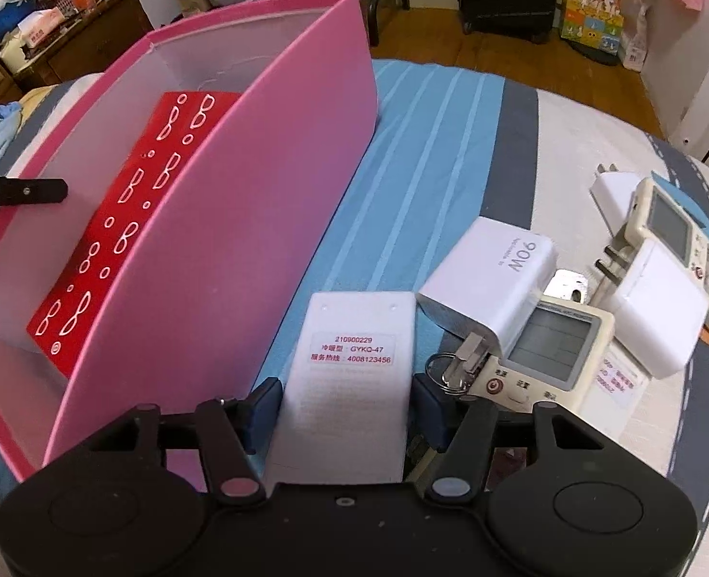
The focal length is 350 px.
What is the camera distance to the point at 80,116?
0.673 feet

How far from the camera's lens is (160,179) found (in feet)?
0.818

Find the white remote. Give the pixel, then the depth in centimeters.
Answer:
(350, 383), 13.4 centimeters

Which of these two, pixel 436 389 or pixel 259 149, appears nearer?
pixel 436 389

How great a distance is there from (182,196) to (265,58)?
190 millimetres

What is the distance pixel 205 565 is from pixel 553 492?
0.194ft

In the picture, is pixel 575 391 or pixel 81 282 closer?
pixel 575 391

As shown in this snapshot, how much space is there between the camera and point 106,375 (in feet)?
0.324

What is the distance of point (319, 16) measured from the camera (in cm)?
18.7

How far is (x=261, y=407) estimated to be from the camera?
10.9 centimetres

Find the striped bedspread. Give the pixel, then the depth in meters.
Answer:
[426, 172], 0.238 meters

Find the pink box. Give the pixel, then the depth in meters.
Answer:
(263, 238), 0.169 meters

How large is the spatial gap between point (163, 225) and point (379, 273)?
0.416 feet

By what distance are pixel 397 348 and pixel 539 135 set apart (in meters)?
0.223

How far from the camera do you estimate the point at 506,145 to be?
241 millimetres

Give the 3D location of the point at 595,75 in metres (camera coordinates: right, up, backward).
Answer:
(0.881, 0.788, -0.919)

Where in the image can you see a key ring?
(445, 371)

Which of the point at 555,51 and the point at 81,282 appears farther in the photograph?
the point at 555,51

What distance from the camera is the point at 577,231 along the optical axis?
202mm

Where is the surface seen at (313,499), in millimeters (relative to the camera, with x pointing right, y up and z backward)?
(-7, -36, -54)

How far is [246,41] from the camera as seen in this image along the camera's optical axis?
0.731 ft
